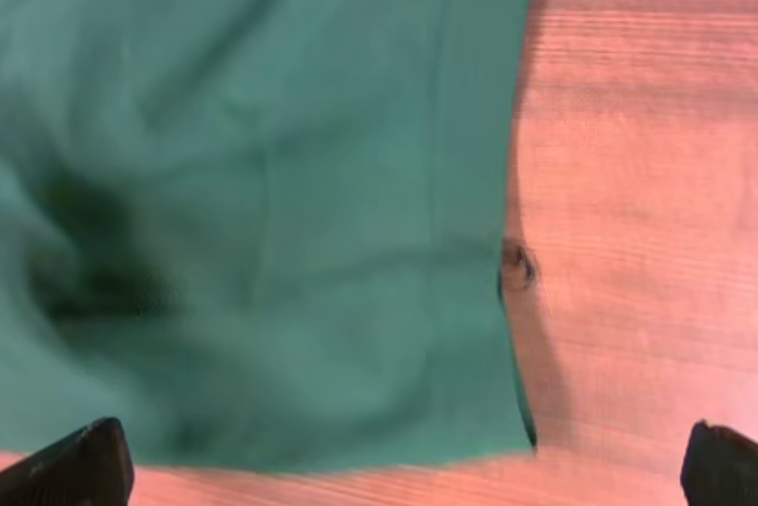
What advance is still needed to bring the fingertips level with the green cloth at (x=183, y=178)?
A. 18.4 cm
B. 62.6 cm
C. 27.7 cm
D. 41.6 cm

C

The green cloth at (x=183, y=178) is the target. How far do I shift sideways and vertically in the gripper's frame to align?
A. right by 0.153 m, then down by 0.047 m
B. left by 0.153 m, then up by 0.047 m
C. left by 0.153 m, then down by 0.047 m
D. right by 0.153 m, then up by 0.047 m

C

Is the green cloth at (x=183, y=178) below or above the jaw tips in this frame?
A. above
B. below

A

